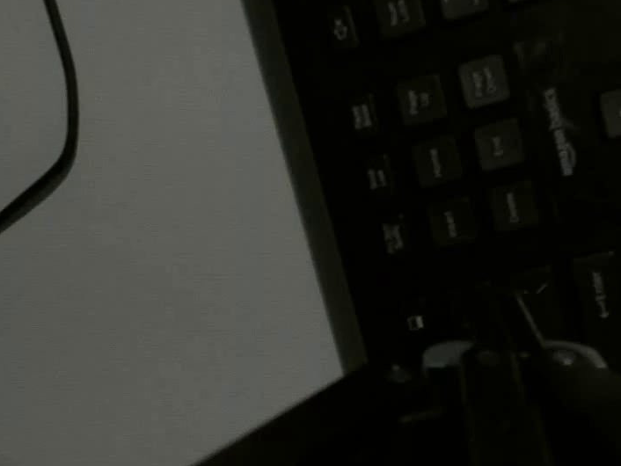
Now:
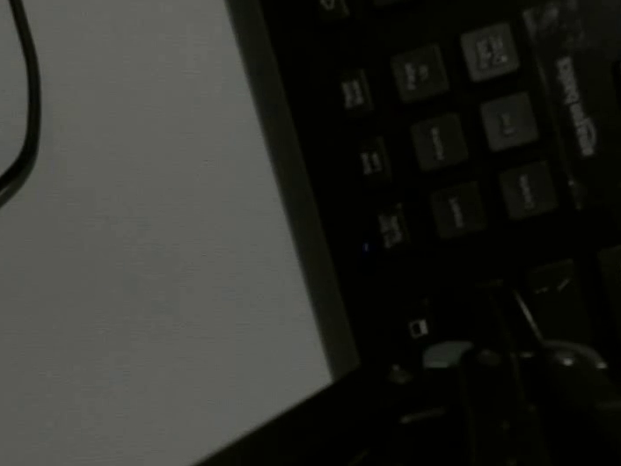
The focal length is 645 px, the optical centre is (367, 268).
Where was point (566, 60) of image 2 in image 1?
[552, 90]
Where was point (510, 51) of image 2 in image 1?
[502, 81]
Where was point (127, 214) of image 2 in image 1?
[159, 212]
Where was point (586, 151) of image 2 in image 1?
[566, 172]
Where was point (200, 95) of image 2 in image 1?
[223, 106]
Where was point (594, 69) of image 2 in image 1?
[575, 99]
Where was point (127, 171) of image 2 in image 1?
[158, 173]
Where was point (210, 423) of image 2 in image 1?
[234, 395]
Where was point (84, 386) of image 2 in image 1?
[122, 361]
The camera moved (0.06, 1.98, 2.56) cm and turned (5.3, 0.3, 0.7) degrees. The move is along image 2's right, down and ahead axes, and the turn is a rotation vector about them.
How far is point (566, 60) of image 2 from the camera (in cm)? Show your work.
Match in image 1: (552, 90)
Lens distortion: small
Corrected for the turn = (552, 90) rotated by (-5.3, -0.3, -0.7) degrees = (543, 151)
Parallax in y = 151 - 60 = 91 px
Pixels from centre = 151 - 268 = -117 px
Depth = (focal length · move down - pixels from centre · move ahead) / parallax = (645 · 1.98 - (-117) · 2.56) / 91 = (1277.1 - (-299.52)) / 91 = 1576.62 / 91 = 17.3 cm
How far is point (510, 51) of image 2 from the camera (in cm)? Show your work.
Match in image 1: (502, 81)
Lens distortion: small
Corrected for the turn = (502, 81) rotated by (-5.3, -0.3, -0.7) degrees = (494, 143)
Parallax in y = 143 - 51 = 92 px
Pixels from centre = 143 - 268 = -125 px
Depth = (focal length · move down - pixels from centre · move ahead) / parallax = (645 · 1.98 - (-125) · 2.56) / 92 = (1277.1 - (-320)) / 92 = 1597.1 / 92 = 17.4 cm
